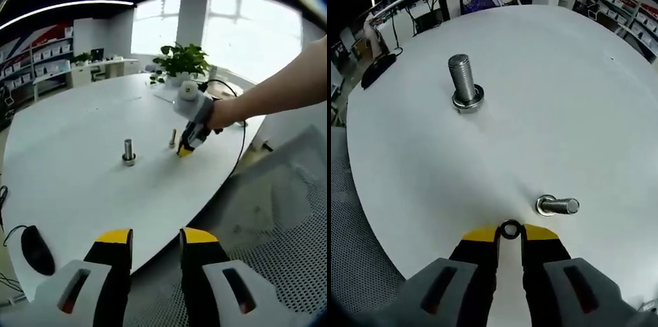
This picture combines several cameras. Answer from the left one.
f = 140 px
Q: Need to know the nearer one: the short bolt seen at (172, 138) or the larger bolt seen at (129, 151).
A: The larger bolt
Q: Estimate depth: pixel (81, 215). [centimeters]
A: Approximately 24.7 centimetres
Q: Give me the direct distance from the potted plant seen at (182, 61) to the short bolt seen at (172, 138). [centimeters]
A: Approximately 76.1 centimetres
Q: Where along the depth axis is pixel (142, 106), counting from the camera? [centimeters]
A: Approximately 62.4 centimetres
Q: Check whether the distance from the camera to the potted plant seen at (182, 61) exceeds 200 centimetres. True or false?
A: False
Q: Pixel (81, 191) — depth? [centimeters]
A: Approximately 28.5 centimetres
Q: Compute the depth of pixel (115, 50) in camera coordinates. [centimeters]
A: Approximately 371.9 centimetres
